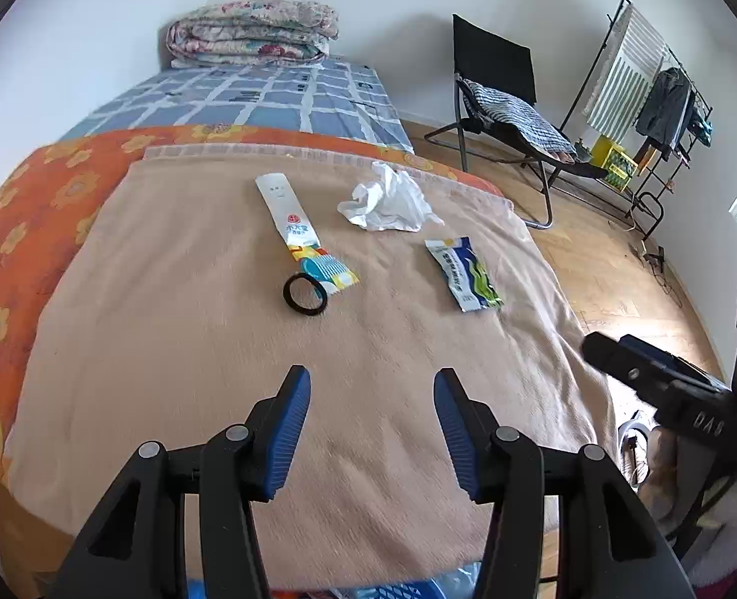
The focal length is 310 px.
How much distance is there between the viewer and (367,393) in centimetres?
24.1

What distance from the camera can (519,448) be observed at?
67mm

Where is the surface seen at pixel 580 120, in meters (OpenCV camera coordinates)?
(1.349, -1.137, 1.362)

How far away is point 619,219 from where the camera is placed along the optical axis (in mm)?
1847

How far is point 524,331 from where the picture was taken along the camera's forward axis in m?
0.333

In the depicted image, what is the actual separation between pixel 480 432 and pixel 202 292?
0.256 meters

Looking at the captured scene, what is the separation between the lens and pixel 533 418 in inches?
10.48

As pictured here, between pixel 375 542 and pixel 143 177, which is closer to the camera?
pixel 375 542

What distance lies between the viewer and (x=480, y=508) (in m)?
0.203

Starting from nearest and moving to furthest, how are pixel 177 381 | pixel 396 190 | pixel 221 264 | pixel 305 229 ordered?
1. pixel 177 381
2. pixel 221 264
3. pixel 305 229
4. pixel 396 190

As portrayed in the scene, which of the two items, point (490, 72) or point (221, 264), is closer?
point (221, 264)

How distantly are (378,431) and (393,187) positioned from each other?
0.266 meters

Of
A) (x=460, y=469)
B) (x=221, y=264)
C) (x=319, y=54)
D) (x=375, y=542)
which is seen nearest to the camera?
(x=460, y=469)

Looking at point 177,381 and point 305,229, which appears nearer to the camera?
point 177,381

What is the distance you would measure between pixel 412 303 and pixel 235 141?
419 millimetres

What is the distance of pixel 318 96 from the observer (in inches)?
29.88

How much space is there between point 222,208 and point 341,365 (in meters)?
0.226

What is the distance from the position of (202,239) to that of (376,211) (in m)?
0.199

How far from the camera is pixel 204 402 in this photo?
0.199 meters

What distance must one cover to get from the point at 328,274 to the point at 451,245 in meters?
0.171

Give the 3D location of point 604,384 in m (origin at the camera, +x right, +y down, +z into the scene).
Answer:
(0.307, 0.112, 0.302)

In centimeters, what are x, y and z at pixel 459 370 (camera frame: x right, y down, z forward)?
(8.6, 6.7, 27.8)

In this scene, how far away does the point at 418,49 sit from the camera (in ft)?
4.246
